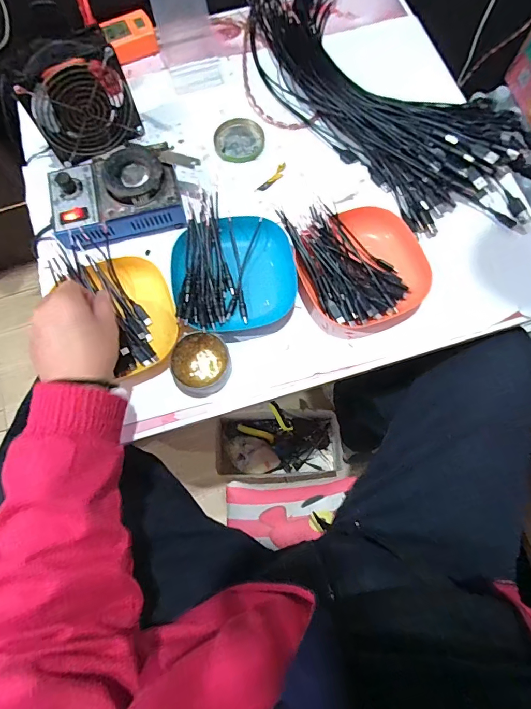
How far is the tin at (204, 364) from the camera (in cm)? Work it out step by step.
Edges: (200, 331), (200, 397)
True size ≈ 7.2 cm
Size in the image = 397 - 331 = 66 px
Focal length ≈ 400 px
Depth = focal length * true size / size in the image = 400 * 7.2 / 66 = 43.6 cm
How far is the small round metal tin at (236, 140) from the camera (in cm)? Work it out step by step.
Edges: (213, 140), (265, 140)
True size ≈ 6.9 cm
Size in the image = 265 - 213 = 52 px
Depth = focal length * true size / size in the image = 400 * 6.9 / 52 = 53.1 cm
